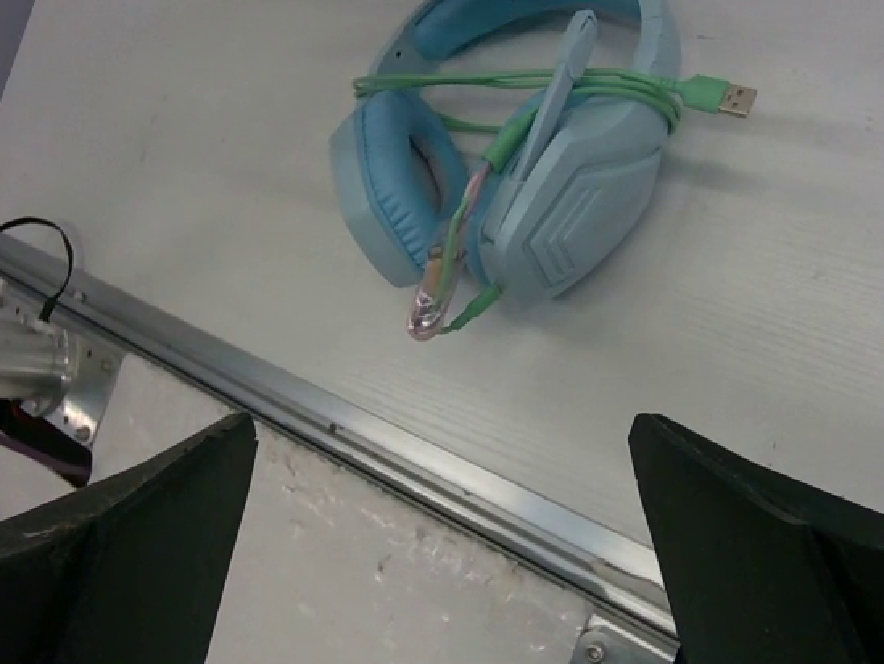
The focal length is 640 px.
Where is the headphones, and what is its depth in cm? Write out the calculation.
Position in the image: (561, 187)
Opposite edges: (346, 221), (679, 51)
Span in the image = sqrt((679 - 346)^2 + (221 - 51)^2) = 374 px
True span: about 18.1 cm
Depth = focal length * true span / span in the image = 640 * 18.1 / 374 = 31.0 cm
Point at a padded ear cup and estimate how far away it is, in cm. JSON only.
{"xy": [400, 131], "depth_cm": 33.2}
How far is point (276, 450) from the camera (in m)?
0.435
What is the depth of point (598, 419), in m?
0.346
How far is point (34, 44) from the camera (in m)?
0.659
